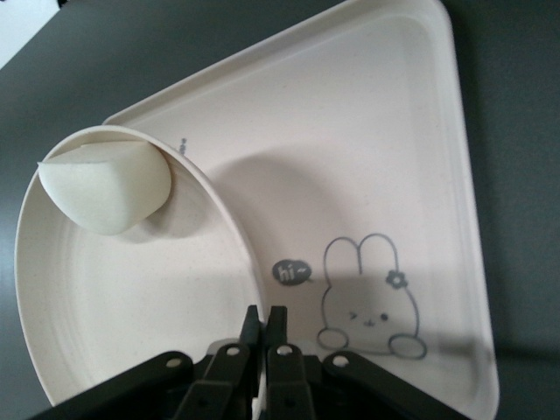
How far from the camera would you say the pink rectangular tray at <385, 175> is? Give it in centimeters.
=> Estimated at 17.3 cm.
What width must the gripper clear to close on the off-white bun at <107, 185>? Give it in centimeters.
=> Around 5.6 cm, I'd say.
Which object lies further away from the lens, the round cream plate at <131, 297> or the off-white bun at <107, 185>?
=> I think the round cream plate.
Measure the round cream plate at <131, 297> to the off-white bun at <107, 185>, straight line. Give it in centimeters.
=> That's roughly 8.4 cm.
